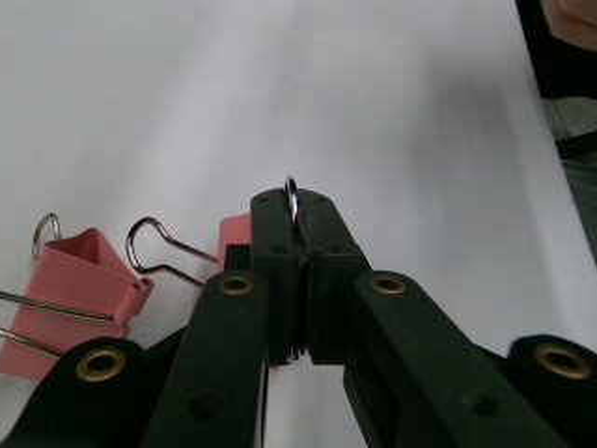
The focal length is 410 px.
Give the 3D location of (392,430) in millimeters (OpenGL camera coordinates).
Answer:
(15, -34, -68)

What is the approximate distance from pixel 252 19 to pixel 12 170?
6.33 inches

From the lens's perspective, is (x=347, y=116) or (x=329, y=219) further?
(x=347, y=116)

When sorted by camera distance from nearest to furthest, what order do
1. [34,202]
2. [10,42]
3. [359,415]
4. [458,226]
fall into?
[359,415] < [34,202] < [458,226] < [10,42]

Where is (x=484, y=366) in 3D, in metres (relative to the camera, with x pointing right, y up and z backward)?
(0.026, -0.020, -0.058)

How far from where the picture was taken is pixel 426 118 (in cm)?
21.2

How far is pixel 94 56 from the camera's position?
20.0 cm

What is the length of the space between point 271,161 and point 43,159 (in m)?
0.10

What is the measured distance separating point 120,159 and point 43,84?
0.06 meters

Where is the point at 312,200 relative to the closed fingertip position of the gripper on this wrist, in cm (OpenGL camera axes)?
(0.4, 0.9, -0.7)

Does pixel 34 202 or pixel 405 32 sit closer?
pixel 34 202

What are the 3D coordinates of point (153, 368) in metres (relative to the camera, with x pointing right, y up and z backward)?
(-0.023, -0.023, -0.063)

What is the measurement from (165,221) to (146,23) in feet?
0.46

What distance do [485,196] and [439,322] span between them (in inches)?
5.39

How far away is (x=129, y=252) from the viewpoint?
0.462 feet

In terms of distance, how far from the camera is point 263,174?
174mm

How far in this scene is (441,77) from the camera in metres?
0.24

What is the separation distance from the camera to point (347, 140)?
7.62 inches

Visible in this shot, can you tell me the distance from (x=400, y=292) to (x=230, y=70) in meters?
0.17

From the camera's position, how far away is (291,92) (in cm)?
20.8

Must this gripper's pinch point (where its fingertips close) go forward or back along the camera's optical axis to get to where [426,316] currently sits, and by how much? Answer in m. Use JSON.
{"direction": "back", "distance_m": 0.043}

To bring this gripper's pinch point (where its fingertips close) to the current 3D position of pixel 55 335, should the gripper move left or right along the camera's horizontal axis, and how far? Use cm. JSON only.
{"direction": "left", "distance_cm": 6.7}

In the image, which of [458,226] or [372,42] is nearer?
[458,226]

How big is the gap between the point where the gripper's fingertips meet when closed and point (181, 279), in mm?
52

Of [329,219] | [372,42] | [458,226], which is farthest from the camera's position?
[372,42]

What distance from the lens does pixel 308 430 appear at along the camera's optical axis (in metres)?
0.12

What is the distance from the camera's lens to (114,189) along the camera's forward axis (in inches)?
6.15
